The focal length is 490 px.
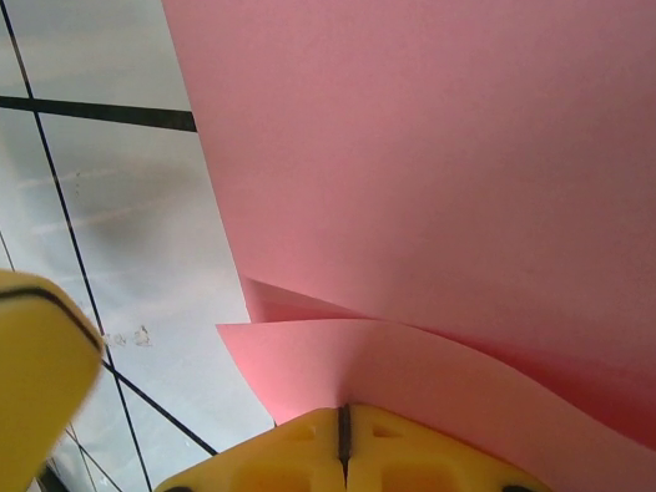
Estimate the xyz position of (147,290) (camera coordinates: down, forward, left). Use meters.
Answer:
(0.013, 0.141, 0.051)

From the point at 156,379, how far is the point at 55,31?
0.345 feet

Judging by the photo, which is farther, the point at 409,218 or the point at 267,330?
the point at 267,330

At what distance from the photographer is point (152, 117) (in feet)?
0.349

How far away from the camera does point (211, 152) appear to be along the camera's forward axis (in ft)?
0.313

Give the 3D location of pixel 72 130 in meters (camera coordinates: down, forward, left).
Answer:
(-0.032, 0.137, 0.071)

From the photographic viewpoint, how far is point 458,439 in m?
0.076

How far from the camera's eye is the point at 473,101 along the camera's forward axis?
0.057 metres

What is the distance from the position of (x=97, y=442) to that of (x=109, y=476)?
0.084ft

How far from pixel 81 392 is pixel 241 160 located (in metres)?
0.046

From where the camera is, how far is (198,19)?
85 millimetres

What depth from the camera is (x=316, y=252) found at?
8.4 cm

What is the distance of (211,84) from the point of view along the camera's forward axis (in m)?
0.088

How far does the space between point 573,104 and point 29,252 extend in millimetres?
229

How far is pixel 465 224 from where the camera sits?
63 mm

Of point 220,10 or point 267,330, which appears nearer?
point 220,10

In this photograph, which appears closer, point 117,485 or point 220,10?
point 220,10

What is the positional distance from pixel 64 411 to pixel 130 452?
0.174 metres

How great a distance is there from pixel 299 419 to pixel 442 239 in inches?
1.59

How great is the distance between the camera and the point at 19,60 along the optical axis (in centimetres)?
14.6

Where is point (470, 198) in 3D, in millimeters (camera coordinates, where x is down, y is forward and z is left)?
(-6, 61, -18)

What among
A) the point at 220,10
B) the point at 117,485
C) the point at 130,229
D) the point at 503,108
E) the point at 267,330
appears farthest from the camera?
the point at 117,485

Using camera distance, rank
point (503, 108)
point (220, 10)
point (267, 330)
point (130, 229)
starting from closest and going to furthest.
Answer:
point (503, 108)
point (220, 10)
point (267, 330)
point (130, 229)
